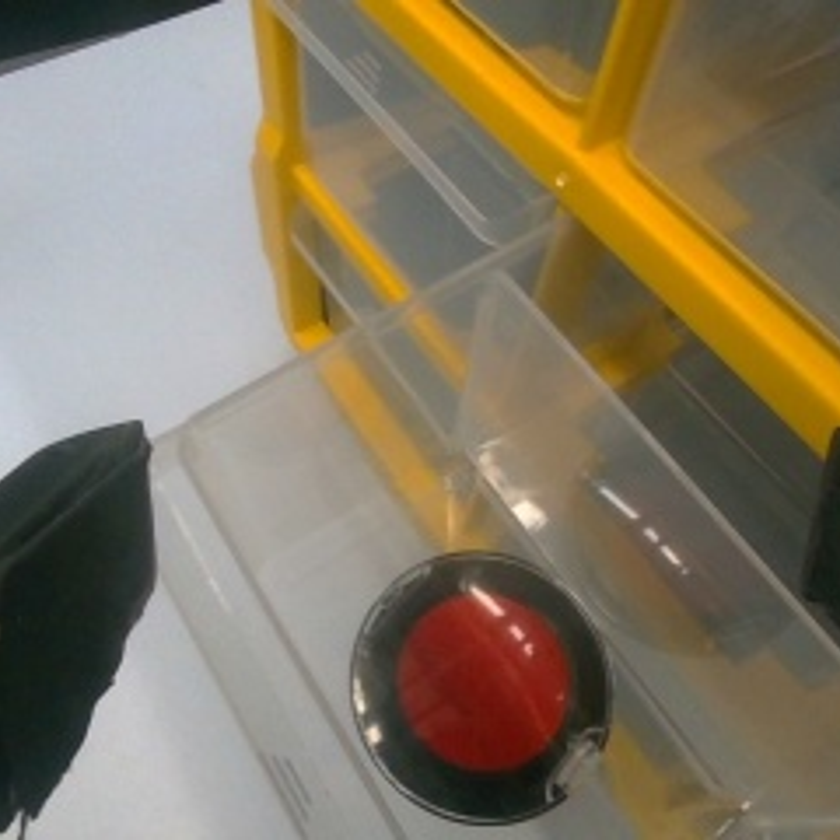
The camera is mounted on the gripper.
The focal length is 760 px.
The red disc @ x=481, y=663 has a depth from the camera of 17.9 cm.
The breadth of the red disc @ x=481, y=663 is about 4.0 cm.
